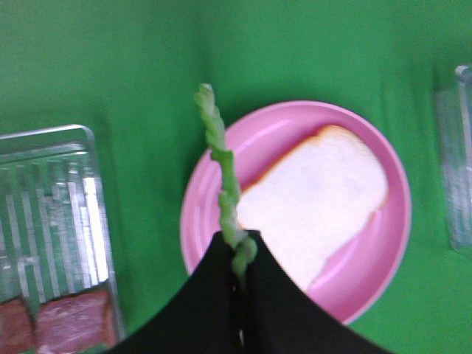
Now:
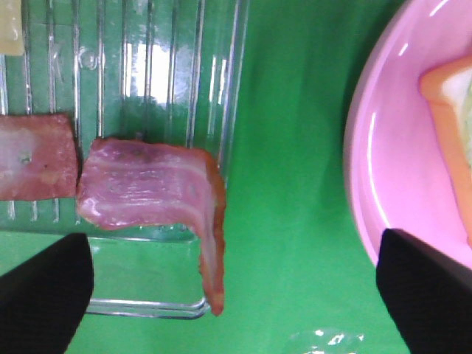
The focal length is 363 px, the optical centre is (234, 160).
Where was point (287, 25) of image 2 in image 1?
[137, 203]
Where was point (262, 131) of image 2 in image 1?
[143, 264]
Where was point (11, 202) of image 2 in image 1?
out of view
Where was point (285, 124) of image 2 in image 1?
[155, 255]
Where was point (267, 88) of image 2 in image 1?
[137, 239]
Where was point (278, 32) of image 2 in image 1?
[133, 209]
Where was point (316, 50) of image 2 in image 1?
[158, 210]
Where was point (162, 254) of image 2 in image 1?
out of view
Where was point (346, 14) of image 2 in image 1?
[167, 188]
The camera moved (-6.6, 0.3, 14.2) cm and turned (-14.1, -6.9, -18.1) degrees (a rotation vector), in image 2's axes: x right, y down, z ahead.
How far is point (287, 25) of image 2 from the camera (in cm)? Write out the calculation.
Match in image 1: (137, 203)
Lens distortion: small
Corrected for the turn = (137, 203) rotated by (14.1, 6.9, 18.1) degrees = (187, 90)
Parallax in x = 187 − 287 = -100 px
Pixels from centre = 187 − 234 = -47 px
Depth = (focal length × move right − pixels from centre × move ahead) / parallax = (363 × (-6.6) − (-47) × 14.2) / (-100) = (-2395.8 − (-667.4)) / (-100) = -1728.4 / (-100) = 17.3 cm
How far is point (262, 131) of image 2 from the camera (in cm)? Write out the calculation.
Match in image 1: (143, 264)
Lens distortion: small
Corrected for the turn = (143, 264) rotated by (14.1, 6.9, 18.1) degrees = (177, 147)
Parallax in x = 177 − 262 = -85 px
Pixels from centre = 177 − 234 = -57 px
Depth = (focal length × move right − pixels from centre × move ahead) / parallax = (363 × (-6.6) − (-57) × 14.2) / (-85) = (-2395.8 − (-809.4)) / (-85) = -1586.4 / (-85) = 18.7 cm
